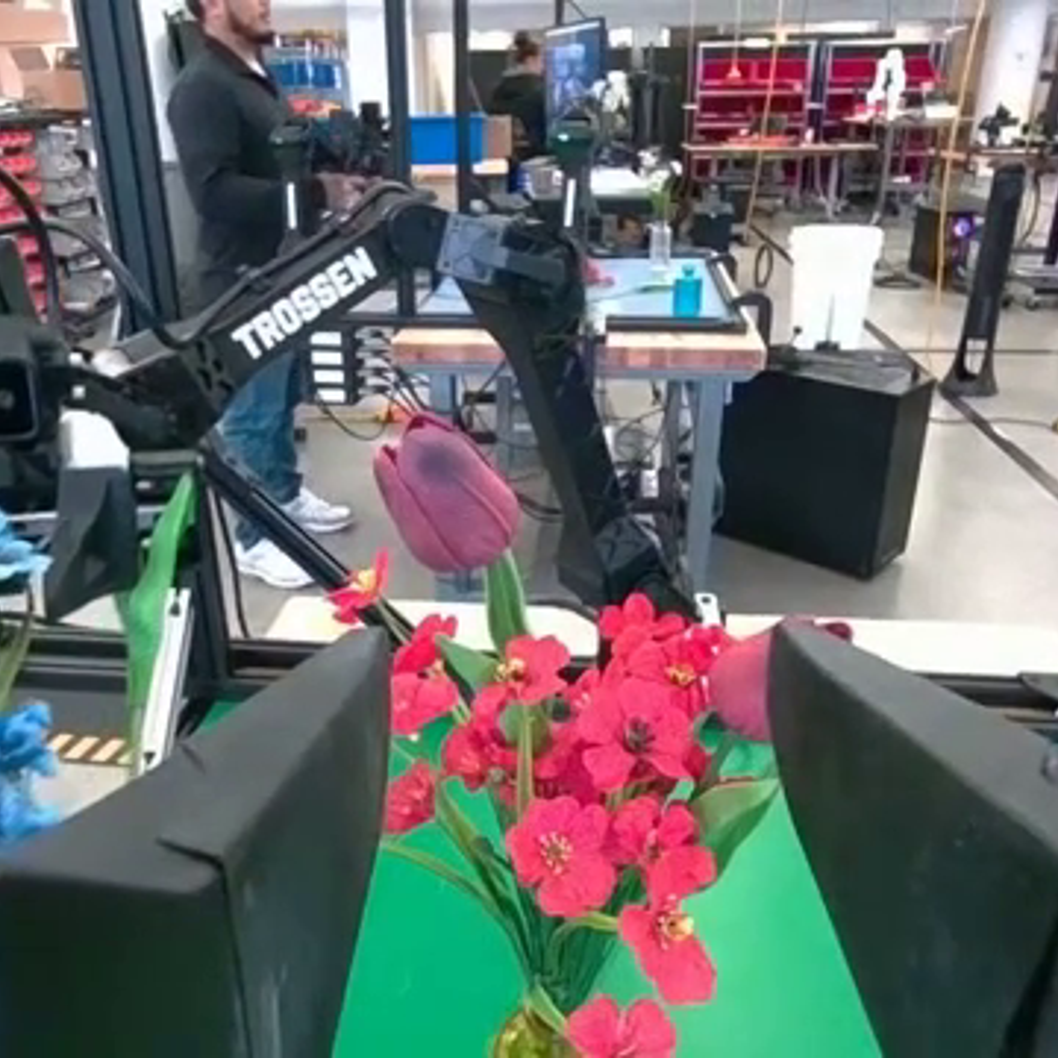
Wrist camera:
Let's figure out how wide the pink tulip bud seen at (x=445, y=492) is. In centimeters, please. 4.1cm or so.
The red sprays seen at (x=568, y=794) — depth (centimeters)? I'd say 28.8cm.
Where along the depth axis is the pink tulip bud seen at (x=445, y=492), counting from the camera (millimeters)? Around 256mm.
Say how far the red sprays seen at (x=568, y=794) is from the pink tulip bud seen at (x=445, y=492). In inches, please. 4.0in or so.
